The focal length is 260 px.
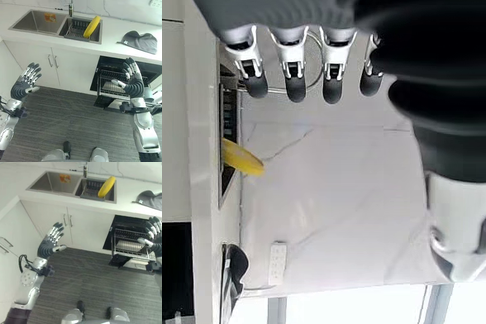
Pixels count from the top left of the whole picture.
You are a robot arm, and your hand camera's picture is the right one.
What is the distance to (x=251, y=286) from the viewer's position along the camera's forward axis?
46.91 inches

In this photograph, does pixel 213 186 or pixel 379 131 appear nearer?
pixel 213 186

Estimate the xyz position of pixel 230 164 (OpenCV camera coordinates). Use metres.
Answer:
(-0.251, 0.005, 0.708)

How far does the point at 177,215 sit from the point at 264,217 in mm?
590

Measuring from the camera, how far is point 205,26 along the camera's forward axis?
0.460 meters

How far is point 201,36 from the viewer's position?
1.515ft

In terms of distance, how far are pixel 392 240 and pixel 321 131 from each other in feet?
2.156

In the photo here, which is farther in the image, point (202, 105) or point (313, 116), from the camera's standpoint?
point (313, 116)

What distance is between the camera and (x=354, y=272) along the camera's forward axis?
1284 mm

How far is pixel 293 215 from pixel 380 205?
41.7 cm

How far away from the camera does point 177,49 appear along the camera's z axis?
494 millimetres

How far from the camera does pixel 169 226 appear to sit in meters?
0.566

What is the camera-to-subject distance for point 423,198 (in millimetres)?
1244

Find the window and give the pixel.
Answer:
(396, 315)

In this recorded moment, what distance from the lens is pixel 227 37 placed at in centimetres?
8.1

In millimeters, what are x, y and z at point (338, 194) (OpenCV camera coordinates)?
(68, 149, 1177)

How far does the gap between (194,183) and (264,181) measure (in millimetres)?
586
